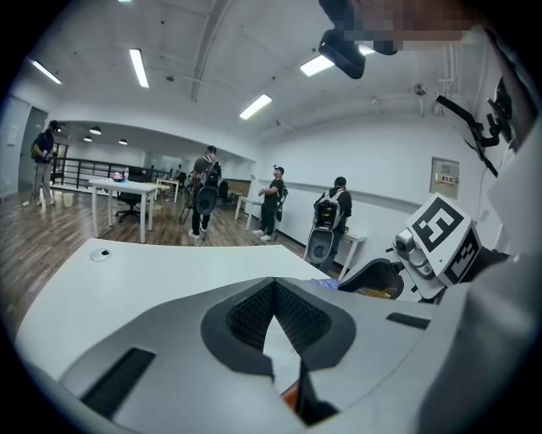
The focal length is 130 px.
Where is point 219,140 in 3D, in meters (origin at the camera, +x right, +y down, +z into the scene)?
(-1.676, -2.377, 3.550)

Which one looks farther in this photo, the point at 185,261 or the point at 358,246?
the point at 358,246

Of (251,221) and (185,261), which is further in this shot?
(251,221)

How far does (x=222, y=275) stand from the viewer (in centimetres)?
32.0

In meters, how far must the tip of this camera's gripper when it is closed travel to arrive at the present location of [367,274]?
0.15

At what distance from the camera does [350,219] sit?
2.10 metres

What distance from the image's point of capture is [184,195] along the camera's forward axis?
13.738 feet

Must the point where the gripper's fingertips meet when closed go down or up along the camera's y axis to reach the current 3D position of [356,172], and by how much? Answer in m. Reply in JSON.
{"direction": "up", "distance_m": 0.829}

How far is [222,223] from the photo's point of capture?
122.80 inches

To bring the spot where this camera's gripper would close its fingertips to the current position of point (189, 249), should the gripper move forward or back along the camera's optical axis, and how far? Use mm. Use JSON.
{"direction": "forward", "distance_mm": 269}

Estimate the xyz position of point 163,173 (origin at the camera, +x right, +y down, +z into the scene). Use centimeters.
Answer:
(-383.4, -147.2, 355.8)

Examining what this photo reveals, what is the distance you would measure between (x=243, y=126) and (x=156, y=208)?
359.4 cm

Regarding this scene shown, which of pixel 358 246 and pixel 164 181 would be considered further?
pixel 164 181

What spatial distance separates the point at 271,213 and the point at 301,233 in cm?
88.2

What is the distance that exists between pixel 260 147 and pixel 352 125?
3184 millimetres

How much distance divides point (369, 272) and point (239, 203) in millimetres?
3774

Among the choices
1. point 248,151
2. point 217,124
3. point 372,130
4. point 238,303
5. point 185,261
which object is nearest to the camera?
point 238,303

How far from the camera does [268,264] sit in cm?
44.1

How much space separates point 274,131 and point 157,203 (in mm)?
4218

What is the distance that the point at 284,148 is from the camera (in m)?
3.57

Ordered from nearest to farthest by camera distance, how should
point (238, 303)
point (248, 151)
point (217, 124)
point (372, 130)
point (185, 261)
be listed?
point (238, 303)
point (185, 261)
point (372, 130)
point (217, 124)
point (248, 151)

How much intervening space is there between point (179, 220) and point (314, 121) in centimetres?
392.2

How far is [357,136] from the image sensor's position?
6.447ft

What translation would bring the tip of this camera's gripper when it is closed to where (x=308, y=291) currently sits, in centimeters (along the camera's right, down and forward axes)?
(1.6, -0.3, -3.3)

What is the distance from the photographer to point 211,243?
1982 mm

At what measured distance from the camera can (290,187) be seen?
335.2 cm

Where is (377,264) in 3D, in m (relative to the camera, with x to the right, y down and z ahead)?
(0.158, 0.075, 0.156)
